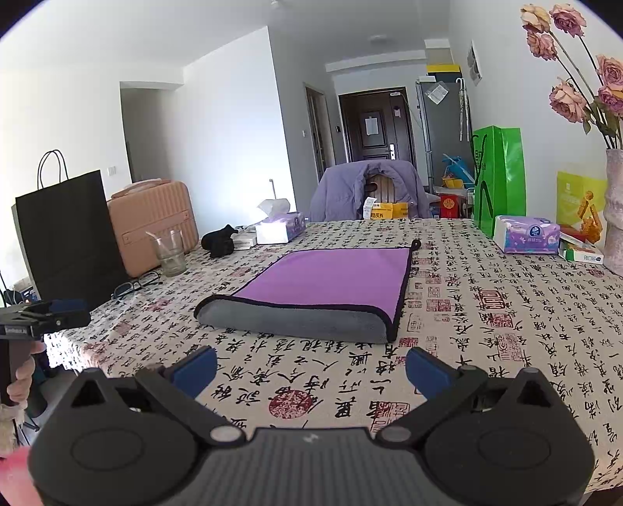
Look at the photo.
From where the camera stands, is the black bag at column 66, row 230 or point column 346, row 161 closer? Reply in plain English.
For the black bag at column 66, row 230 versus point column 346, row 161, closer to the camera is the black bag at column 66, row 230.
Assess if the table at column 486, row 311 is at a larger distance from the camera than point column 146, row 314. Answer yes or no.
No
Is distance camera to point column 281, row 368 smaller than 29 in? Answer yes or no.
Yes
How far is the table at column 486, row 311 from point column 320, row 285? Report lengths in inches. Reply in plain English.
The segment joining the table at column 486, row 311 and point column 320, row 285 has a length of 10.4 in.
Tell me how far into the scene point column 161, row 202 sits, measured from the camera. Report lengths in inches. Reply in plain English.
Along the camera's viewing axis, point column 161, row 202 is 29.1 in out.
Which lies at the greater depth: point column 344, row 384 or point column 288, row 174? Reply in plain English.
Seen from the camera, of point column 344, row 384 and point column 288, row 174 the further one is point column 288, row 174.
